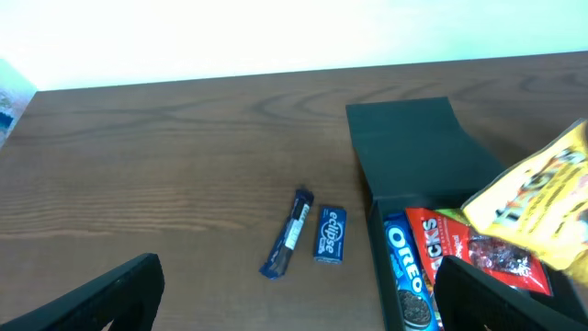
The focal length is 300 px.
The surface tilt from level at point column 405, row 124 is 4°.
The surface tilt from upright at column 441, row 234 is 74°.
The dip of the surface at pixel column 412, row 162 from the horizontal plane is 26°.
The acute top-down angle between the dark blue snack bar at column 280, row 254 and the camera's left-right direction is 66°.
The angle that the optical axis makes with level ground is 58°.
